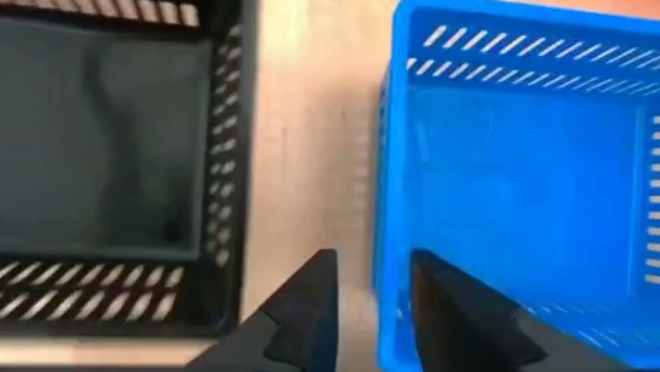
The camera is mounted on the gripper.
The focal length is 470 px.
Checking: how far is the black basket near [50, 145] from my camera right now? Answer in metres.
0.162m.
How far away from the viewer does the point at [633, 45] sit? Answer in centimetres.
15.8cm.
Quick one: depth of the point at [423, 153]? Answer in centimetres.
19.4cm.
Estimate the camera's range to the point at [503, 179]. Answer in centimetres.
20.2cm.
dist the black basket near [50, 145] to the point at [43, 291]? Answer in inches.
2.0in.
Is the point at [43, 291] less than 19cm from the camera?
Yes.
